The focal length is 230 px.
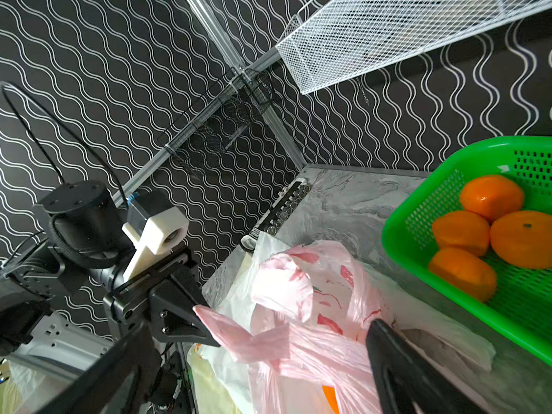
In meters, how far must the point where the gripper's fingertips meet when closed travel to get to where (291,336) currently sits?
0.139

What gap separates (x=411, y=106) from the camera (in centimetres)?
51.8

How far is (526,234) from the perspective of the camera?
1.091 feet

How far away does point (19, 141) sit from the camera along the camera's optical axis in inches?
21.57

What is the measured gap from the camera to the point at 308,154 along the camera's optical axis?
94.9 centimetres

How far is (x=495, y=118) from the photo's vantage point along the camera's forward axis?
431 millimetres

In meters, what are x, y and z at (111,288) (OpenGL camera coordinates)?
(-0.180, -0.083, -0.243)

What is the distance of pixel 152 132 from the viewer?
70.2cm

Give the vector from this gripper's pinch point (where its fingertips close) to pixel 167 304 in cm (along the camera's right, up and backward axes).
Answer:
(-9.9, -3.8, -12.1)

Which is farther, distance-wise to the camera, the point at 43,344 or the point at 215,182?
the point at 215,182

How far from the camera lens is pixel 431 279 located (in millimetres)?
322

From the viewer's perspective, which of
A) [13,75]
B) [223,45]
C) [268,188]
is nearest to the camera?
[13,75]

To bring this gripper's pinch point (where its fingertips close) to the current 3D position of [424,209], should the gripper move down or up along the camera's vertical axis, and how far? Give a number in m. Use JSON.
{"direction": "up", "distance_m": 0.045}

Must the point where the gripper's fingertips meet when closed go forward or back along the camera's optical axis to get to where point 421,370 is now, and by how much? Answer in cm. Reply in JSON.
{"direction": "back", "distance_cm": 2.6}

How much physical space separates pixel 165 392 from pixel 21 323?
33.0 cm

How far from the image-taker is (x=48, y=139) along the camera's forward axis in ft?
1.895

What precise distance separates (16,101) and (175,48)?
0.432 m

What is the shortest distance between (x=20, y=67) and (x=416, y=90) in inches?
36.45

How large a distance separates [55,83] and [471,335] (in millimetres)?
991

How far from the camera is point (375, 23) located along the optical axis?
0.312 metres

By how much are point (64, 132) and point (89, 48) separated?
226mm

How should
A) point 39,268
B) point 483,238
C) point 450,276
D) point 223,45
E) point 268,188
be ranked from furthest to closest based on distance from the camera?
point 268,188, point 223,45, point 483,238, point 450,276, point 39,268

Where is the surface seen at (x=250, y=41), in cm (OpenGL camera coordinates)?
(-8.0, 47.1, -69.4)

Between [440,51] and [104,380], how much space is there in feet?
1.859

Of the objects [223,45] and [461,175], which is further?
[223,45]

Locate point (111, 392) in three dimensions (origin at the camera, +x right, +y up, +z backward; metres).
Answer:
(-0.048, -0.050, -0.065)

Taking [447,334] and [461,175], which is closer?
[447,334]
